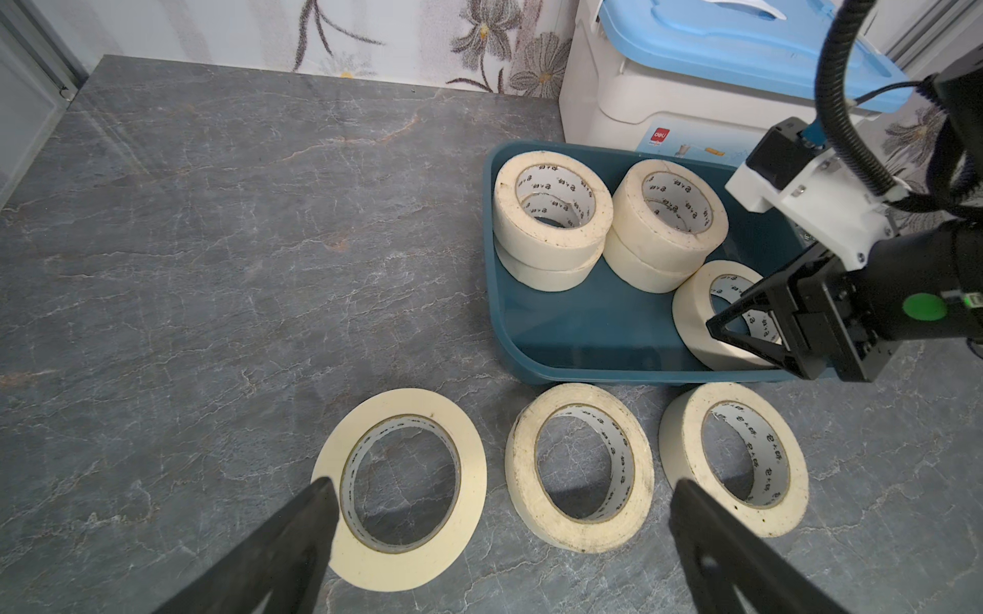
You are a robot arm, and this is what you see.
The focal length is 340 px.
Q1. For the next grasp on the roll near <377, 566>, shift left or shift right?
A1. left

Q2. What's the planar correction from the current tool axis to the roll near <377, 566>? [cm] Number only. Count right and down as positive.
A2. (-7.6, 14.2)

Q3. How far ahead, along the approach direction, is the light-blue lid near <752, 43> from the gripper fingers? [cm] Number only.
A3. 33.5

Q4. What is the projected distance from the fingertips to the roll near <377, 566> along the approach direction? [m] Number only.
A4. 0.057

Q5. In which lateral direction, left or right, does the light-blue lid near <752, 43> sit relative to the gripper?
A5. right

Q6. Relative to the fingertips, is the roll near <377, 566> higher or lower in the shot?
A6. lower

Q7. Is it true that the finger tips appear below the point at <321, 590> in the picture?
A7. no

